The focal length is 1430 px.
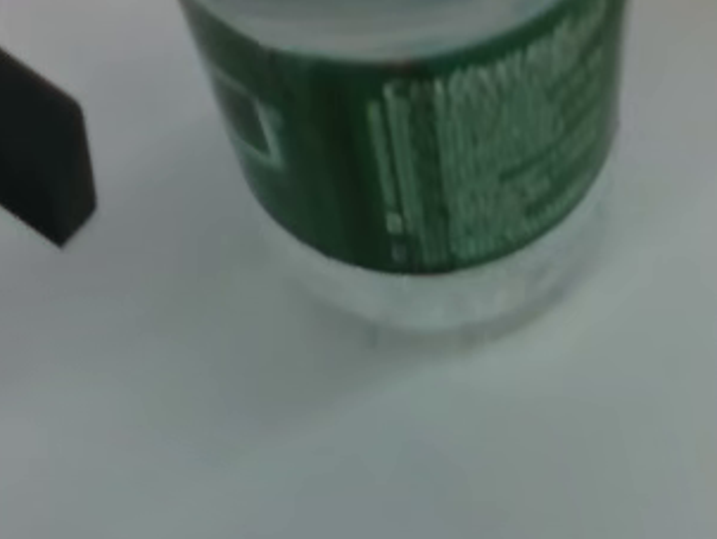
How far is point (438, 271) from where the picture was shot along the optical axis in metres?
0.21

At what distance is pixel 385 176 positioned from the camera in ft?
0.61

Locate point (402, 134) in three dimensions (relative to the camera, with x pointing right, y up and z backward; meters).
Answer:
(0.005, 0.016, -0.176)

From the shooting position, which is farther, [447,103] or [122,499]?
[122,499]

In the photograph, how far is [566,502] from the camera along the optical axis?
0.22 metres

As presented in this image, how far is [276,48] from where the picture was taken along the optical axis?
166mm

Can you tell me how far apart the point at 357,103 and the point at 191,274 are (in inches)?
3.31

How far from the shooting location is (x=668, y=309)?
0.767 ft

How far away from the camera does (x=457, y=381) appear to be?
0.23 metres

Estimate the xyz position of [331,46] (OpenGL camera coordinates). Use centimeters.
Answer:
(-0.3, 2.5, -16.3)

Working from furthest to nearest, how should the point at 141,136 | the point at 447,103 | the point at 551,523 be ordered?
1. the point at 141,136
2. the point at 551,523
3. the point at 447,103

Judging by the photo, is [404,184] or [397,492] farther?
[397,492]

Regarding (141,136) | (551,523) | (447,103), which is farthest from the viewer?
(141,136)

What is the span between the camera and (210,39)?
6.92 inches

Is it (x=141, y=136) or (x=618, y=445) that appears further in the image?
(x=141, y=136)

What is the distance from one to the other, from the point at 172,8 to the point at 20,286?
0.201 ft

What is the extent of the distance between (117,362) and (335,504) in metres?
0.04

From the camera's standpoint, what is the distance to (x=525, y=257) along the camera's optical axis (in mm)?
213

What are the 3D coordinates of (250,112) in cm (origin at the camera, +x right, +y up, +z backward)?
(-1.4, 2.0, -18.6)

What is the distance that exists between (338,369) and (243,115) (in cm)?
6.1

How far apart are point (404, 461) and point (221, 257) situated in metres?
0.05

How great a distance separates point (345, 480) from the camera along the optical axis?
0.741ft
